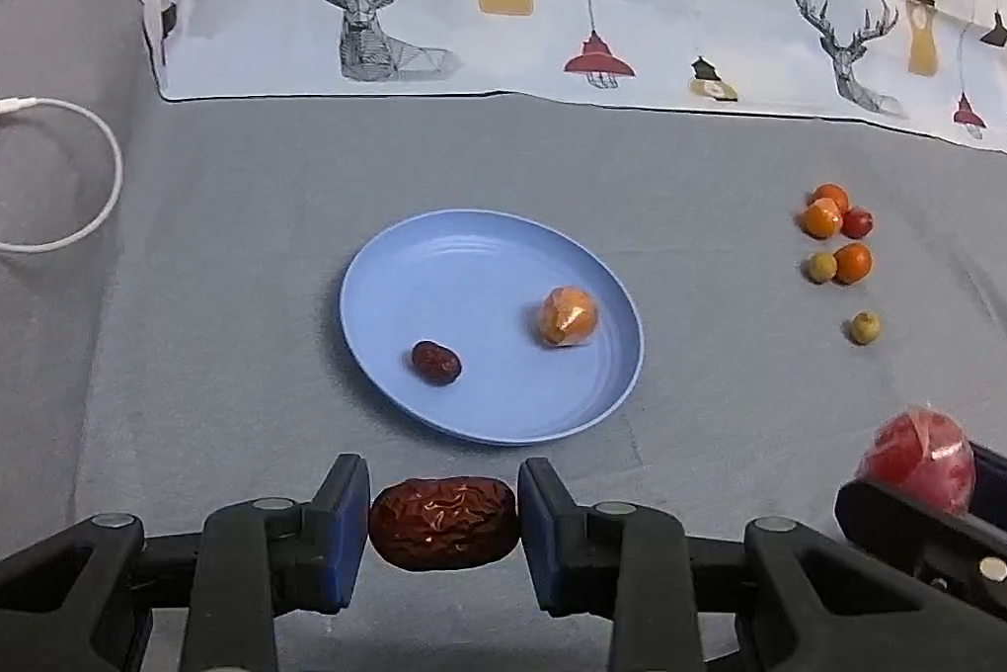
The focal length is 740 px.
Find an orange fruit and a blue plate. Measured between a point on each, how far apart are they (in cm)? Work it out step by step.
Orange fruit: at (855, 258), depth ≈ 56.6 cm
Blue plate: at (460, 281), depth ≈ 50.8 cm
Difference in the image plane ≈ 34.5 cm
Depth difference = 56.6 − 50.8 = 5.8 cm
Total distance = √(difference in the image plane² + depth difference²) = √(34.5² + 5.8²) = 35.0 cm
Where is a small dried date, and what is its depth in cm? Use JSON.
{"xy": [432, 361], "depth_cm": 44.2}
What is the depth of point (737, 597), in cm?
8.9
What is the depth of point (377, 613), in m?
0.351
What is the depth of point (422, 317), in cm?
48.0
